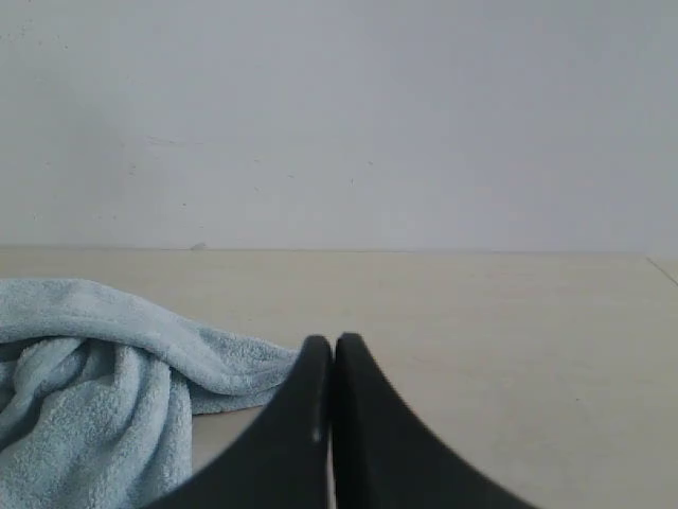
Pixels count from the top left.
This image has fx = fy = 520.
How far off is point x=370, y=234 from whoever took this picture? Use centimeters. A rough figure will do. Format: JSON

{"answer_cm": 70}

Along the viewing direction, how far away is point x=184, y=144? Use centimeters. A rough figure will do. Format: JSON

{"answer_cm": 66}

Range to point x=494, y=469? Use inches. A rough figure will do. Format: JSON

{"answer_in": 14}

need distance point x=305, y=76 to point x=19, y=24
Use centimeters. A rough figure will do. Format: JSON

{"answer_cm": 33}

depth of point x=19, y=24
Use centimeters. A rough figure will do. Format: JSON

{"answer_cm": 60}

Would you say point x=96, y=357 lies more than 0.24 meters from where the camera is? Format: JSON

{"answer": true}

